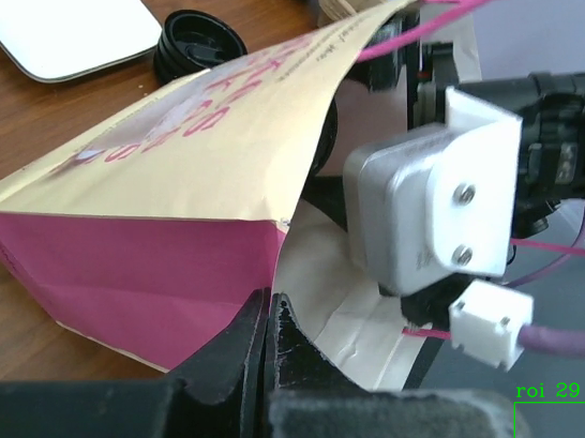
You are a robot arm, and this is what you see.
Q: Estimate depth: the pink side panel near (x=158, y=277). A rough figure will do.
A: About 171 mm
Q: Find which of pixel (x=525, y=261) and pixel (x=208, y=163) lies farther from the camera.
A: Pixel (x=525, y=261)
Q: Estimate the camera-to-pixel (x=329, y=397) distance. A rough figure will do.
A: About 33 mm
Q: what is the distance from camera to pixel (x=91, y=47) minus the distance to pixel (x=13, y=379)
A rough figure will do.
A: About 111 mm
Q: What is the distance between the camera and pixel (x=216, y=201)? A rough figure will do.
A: About 122 mm
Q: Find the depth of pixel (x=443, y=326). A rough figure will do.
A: About 128 mm
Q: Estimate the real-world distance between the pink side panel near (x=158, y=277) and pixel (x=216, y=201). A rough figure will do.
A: About 66 mm
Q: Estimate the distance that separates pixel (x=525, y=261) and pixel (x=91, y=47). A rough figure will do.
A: About 642 mm
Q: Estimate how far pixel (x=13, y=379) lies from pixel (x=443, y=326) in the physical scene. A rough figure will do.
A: About 310 mm
